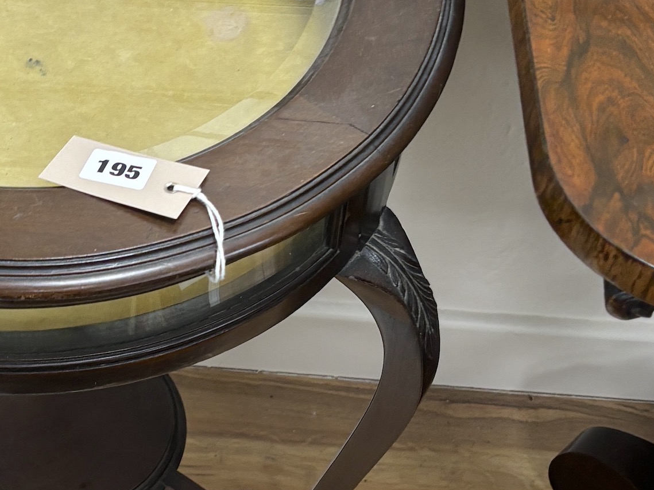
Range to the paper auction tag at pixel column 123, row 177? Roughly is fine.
52 inches
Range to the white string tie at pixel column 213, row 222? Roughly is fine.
51 inches
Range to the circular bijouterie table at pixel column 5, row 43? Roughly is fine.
57 inches
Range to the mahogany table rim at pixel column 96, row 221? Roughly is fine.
51 inches
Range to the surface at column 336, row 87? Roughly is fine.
54 inches
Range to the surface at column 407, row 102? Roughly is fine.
53 inches
